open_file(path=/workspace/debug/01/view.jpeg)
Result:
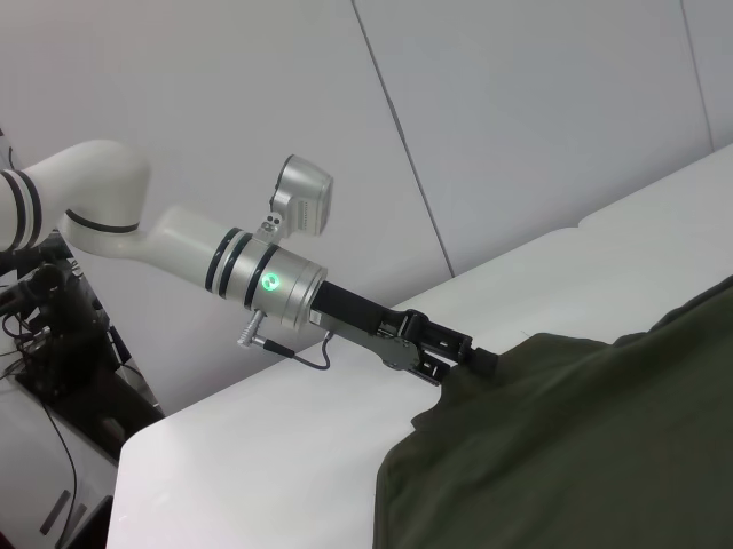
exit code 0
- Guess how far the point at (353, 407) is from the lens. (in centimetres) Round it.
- Roughly 68cm
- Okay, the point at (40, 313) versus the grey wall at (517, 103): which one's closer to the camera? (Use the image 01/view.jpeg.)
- The grey wall at (517, 103)
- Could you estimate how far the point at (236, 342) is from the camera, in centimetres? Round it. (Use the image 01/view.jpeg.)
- Roughly 87cm
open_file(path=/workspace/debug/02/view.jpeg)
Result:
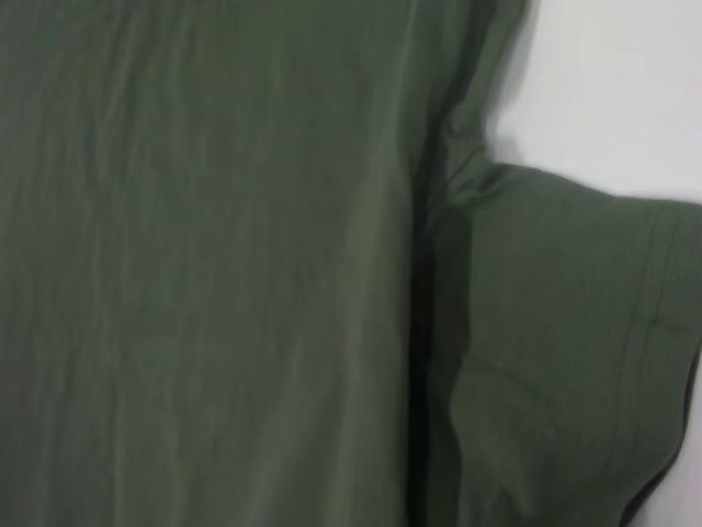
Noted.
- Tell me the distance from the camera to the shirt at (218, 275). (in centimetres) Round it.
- Roughly 32cm
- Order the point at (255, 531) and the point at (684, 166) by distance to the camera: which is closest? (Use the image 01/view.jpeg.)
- The point at (255, 531)
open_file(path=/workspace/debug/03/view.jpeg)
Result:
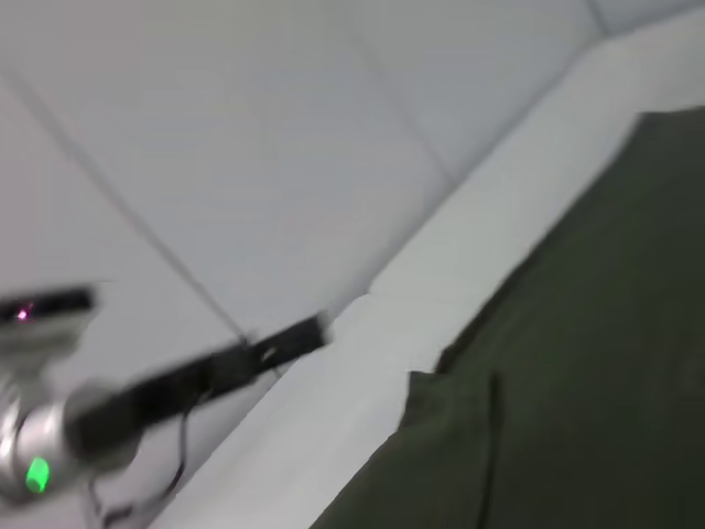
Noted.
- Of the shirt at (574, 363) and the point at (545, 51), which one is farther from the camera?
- The point at (545, 51)
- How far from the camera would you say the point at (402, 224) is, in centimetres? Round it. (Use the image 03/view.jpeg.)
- Roughly 100cm
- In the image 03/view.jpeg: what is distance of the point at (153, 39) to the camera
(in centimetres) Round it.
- Roughly 81cm
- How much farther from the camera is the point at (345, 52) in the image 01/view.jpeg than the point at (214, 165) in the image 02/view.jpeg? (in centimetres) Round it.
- 44cm
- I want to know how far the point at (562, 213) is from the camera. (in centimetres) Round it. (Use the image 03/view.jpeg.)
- Roughly 71cm
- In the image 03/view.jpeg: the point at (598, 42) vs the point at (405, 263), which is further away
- The point at (598, 42)
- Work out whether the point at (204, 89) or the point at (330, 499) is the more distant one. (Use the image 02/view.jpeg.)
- The point at (204, 89)
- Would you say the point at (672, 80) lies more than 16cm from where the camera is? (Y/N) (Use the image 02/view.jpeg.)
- Y
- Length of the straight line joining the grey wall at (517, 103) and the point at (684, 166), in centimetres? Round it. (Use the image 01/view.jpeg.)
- Roughly 26cm
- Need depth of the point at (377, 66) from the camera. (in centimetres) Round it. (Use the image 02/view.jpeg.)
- Roughly 30cm
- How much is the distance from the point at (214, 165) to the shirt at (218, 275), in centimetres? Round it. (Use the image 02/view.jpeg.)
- Roughly 6cm
